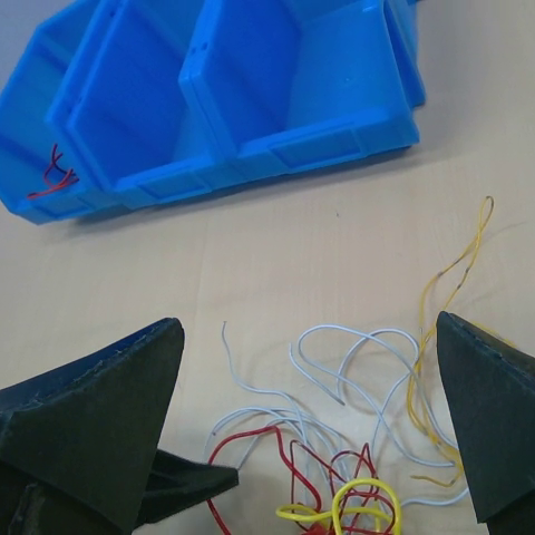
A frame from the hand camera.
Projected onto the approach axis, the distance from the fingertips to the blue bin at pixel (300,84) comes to 346 millimeters.
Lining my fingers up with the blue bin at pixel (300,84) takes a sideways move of 16 millimeters left.
